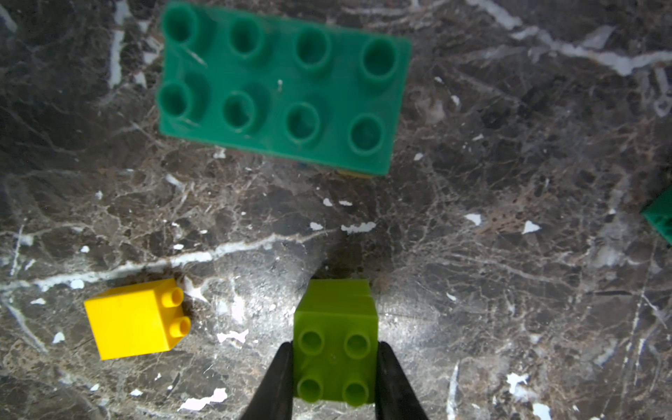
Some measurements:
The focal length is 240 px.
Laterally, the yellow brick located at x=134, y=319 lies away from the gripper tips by 10 centimetres left.
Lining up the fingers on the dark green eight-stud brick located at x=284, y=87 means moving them 1 centimetre left and 9 centimetres up.
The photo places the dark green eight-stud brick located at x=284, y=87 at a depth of 6 centimetres.
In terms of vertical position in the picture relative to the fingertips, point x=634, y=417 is further down.
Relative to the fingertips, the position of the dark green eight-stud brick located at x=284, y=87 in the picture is higher.
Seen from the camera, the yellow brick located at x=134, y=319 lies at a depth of 12 centimetres.
